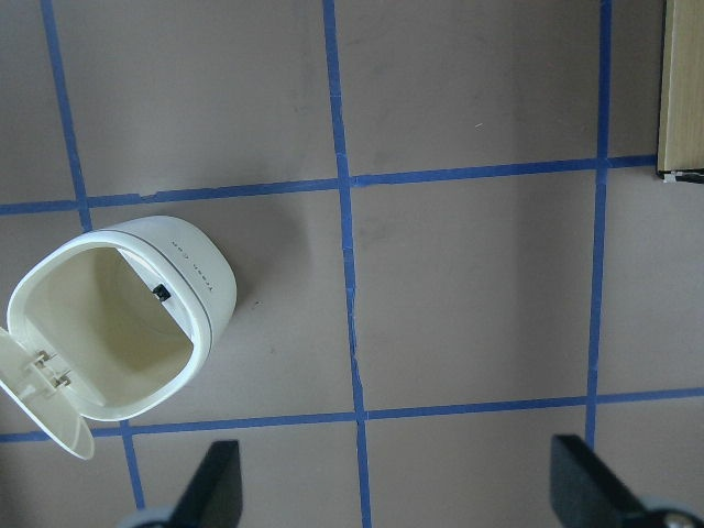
| the lid z distance from camera (inches) | 13.5 |
| lateral correction for the lid | left |
